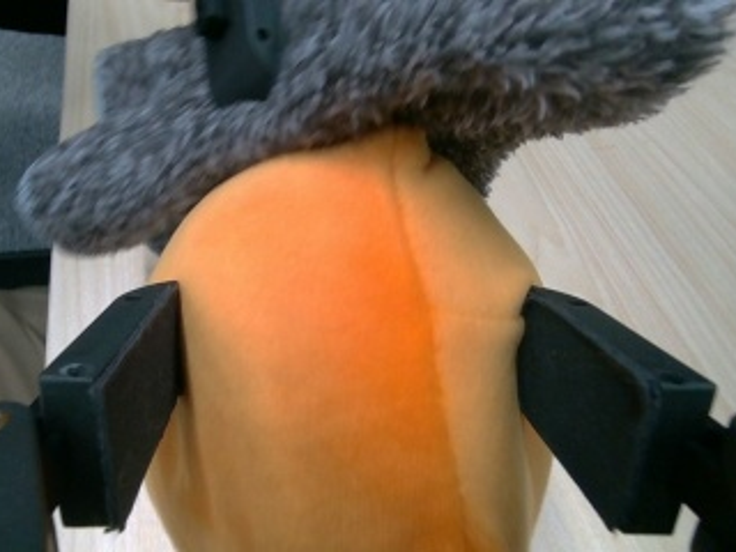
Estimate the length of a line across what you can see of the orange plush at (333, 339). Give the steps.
Actual span ~ 6.0 cm
Opposite edges: (185, 339), (518, 339)
Span in pixels = 518 - 185 = 333 px
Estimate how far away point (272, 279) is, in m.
0.085
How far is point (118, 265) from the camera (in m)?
0.236
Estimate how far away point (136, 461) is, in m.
0.074
